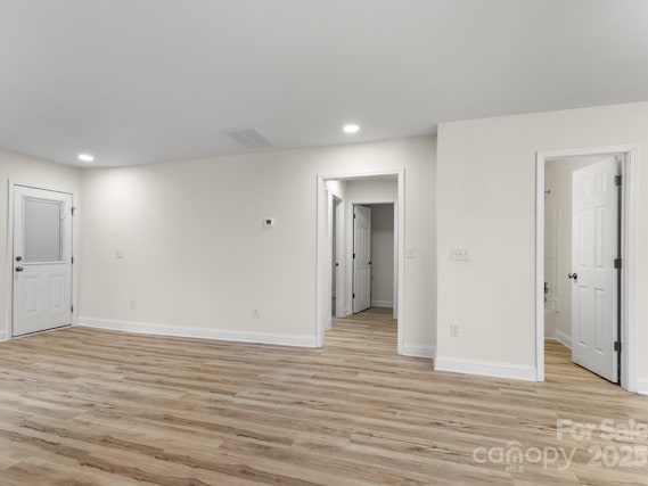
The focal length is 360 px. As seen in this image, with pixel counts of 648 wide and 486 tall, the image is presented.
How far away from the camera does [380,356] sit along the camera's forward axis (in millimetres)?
4230

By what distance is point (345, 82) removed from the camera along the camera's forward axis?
113 inches

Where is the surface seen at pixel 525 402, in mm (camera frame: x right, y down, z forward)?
(1623, 1288, 2979)

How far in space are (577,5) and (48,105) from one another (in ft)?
13.4

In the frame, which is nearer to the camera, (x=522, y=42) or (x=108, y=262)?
(x=522, y=42)

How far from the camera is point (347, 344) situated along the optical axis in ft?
15.8

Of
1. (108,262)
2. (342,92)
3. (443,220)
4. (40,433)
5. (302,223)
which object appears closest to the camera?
(40,433)

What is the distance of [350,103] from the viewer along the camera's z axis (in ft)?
10.7

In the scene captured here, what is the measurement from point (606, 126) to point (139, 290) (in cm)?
600

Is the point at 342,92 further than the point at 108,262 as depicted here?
No

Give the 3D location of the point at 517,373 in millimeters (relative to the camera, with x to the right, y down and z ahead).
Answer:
(1850, 1256, 3532)

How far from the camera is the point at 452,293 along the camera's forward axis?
12.3 feet

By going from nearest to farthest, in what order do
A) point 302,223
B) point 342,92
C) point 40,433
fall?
point 40,433
point 342,92
point 302,223

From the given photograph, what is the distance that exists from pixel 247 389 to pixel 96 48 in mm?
2829

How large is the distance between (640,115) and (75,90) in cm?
488

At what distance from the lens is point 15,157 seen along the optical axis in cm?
477

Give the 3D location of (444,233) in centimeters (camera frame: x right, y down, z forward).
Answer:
(125, -9, 379)

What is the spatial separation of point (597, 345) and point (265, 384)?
3284 millimetres

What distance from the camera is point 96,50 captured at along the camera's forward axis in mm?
2340

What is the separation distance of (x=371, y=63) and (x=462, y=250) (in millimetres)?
2082

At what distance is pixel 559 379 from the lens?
3.55 meters

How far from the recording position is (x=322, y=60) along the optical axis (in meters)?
2.53

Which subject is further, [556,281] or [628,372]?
[556,281]
